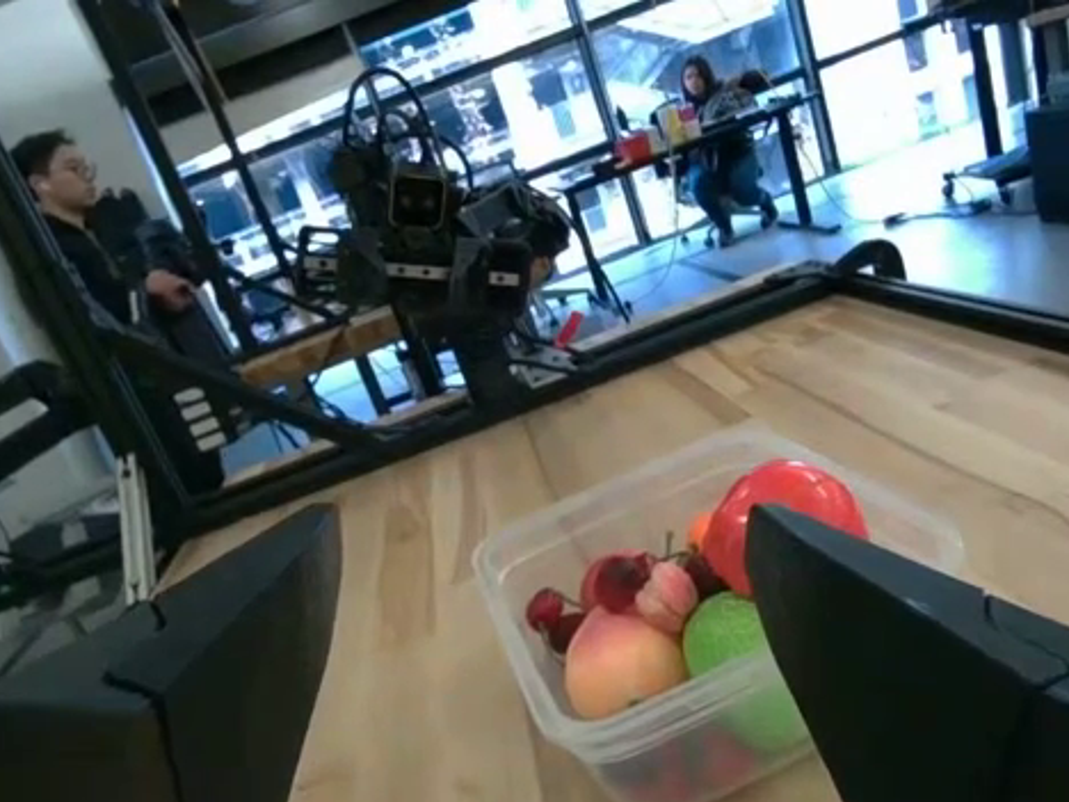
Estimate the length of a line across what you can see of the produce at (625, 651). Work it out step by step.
True span ≈ 4.6 cm
Edges: (565, 680), (664, 633)
Apparent span = √((664 − 565)² + (680 − 633)²) = 110 px
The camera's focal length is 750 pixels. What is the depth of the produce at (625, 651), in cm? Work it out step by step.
Distance = focal length × true span ÷ apparent span = 750 × 4.6 ÷ 110 = 31.4 cm
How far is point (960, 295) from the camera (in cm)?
60.2
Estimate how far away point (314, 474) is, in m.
0.777
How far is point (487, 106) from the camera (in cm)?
422.6
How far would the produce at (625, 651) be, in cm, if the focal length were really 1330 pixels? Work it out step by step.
Distance = focal length × true span ÷ apparent span = 1330 × 4.6 ÷ 110 = 55.6 cm
